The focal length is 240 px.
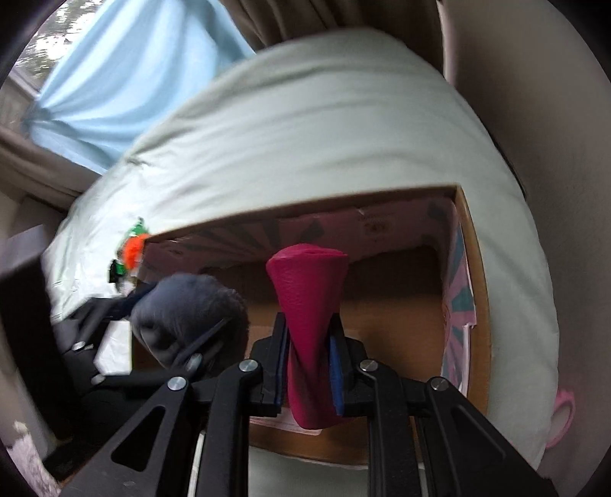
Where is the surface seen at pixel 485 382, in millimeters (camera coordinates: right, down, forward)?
(95, 65, 83)

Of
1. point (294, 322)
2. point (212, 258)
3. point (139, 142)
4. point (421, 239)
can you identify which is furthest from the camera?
point (139, 142)

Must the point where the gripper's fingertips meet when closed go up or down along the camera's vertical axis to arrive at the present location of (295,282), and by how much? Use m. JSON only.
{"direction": "up", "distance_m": 0.026}

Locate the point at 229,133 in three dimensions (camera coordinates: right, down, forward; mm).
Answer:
(-141, -233, 373)

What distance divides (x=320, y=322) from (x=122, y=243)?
0.45 m

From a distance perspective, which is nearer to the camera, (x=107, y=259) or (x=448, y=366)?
(x=448, y=366)

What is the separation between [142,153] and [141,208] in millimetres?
233

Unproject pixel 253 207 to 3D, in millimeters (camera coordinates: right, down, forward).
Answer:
(-68, -68, 296)

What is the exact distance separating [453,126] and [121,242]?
2.238 ft

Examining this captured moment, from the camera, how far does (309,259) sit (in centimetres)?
10.7

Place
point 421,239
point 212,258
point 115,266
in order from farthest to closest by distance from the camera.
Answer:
point 115,266
point 212,258
point 421,239

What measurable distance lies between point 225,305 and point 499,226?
25.6 cm

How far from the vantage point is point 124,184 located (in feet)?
1.74

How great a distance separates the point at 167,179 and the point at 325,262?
463 mm

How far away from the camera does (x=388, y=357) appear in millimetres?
183

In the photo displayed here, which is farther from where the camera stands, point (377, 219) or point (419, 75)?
point (419, 75)

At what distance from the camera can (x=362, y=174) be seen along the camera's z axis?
25.2 cm

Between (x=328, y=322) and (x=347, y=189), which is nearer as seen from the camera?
(x=328, y=322)

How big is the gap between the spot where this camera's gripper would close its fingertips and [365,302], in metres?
0.09

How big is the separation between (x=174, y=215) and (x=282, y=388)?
39.0 cm

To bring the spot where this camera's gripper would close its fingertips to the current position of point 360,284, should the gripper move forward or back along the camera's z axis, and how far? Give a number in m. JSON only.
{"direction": "forward", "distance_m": 0.082}

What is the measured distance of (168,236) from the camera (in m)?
0.21

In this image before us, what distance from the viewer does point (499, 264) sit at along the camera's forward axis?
0.17 m

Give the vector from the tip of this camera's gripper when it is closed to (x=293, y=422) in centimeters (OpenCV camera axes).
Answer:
(-1.0, 8.4, 1.3)

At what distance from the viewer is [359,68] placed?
0.30m

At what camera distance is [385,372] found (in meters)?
0.08

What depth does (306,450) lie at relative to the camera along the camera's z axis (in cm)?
10.9
